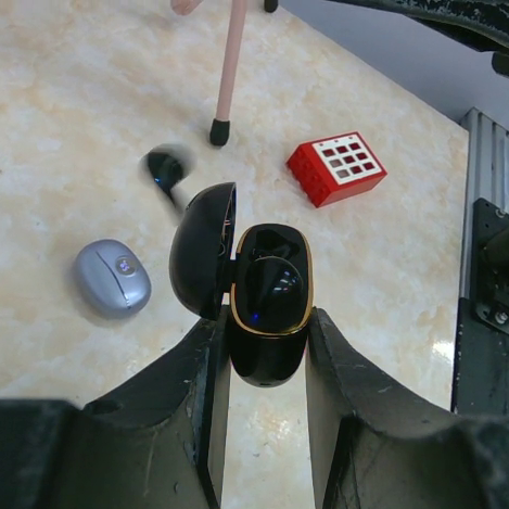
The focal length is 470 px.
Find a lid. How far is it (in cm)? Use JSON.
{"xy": [202, 243], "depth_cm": 12.0}
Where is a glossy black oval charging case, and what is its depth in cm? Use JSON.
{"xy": [266, 279], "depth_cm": 12.3}
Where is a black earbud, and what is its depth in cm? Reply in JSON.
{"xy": [167, 160], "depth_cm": 45.5}
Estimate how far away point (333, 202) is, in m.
0.526
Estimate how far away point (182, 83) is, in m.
0.515
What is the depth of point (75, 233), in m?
0.379
